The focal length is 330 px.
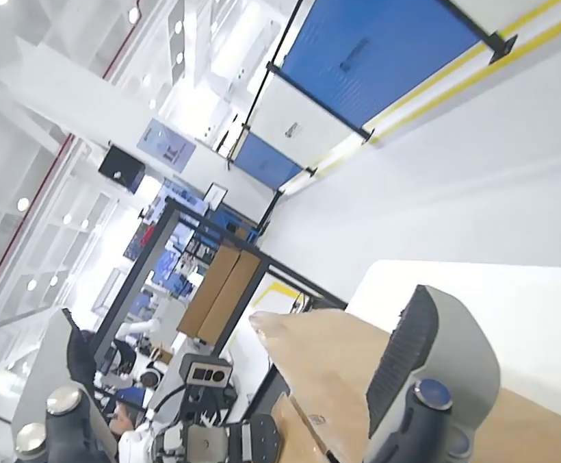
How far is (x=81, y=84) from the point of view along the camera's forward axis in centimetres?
343.1

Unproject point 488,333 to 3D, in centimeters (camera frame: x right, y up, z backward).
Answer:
(25.1, -12.6, -39.5)

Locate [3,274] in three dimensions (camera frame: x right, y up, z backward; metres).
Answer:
(-3.968, -0.618, -4.331)

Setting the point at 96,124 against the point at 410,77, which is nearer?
the point at 410,77

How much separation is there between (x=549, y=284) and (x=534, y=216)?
101.3cm

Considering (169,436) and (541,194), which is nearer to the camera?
(169,436)

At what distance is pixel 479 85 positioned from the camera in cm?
204.2

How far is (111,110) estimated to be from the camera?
11.565 ft

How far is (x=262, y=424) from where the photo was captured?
347mm

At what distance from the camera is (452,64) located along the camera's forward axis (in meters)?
2.366

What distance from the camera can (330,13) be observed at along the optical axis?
92.04 inches

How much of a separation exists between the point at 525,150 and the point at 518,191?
0.711 ft

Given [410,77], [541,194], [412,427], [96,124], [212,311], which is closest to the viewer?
[412,427]

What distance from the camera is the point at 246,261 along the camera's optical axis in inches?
38.10

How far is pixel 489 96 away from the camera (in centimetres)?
187.0

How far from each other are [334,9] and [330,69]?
20.48 inches

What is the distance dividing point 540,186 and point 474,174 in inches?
15.34

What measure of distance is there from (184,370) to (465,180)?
65.45 inches

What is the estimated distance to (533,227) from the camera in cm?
116.6

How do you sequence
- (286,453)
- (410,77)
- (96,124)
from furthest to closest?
(96,124) > (410,77) > (286,453)

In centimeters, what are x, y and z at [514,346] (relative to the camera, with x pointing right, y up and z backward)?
(25.9, -13.0, -36.1)

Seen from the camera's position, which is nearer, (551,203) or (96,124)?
(551,203)

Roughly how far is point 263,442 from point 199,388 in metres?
0.110
